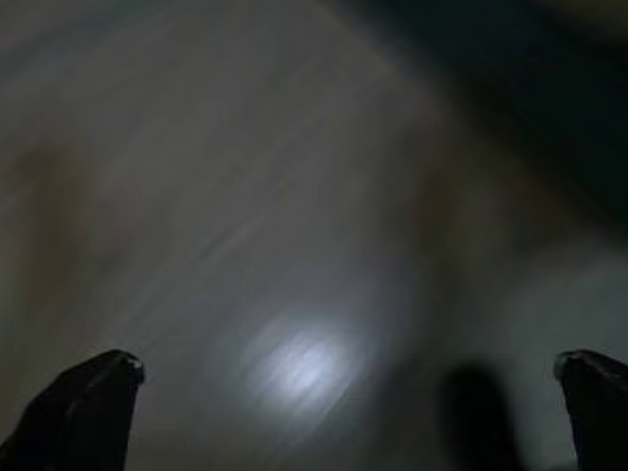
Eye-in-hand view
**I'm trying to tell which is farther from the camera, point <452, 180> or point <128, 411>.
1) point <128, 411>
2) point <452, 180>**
2

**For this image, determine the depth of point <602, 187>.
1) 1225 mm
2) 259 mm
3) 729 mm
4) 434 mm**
3

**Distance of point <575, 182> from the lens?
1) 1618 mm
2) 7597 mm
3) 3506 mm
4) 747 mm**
4

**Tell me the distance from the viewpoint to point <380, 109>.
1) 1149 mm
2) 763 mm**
2

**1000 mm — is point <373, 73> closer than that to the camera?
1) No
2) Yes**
2

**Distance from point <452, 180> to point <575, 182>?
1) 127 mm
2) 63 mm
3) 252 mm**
1

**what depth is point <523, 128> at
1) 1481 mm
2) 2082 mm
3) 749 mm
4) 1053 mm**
3

